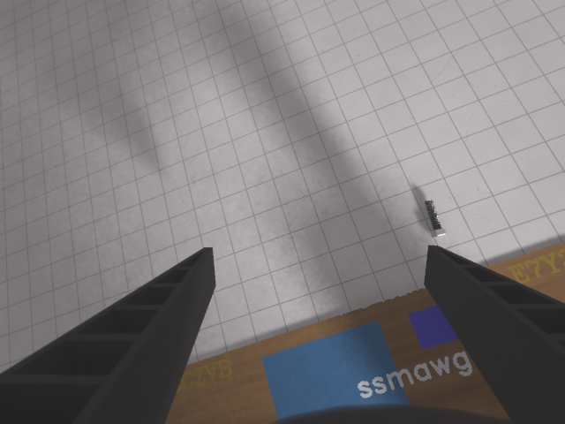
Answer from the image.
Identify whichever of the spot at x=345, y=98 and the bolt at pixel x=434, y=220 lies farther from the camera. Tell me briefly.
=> The spot at x=345, y=98 lies farther out.
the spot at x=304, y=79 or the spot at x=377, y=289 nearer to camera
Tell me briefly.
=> I'd say the spot at x=377, y=289.
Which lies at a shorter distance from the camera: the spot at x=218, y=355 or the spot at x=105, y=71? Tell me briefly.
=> The spot at x=218, y=355, I think.
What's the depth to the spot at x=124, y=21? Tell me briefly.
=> About 24.7 centimetres.
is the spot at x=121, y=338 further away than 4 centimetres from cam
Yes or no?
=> Yes
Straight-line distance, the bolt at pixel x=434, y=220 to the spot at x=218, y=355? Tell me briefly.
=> 12.5 centimetres or so.
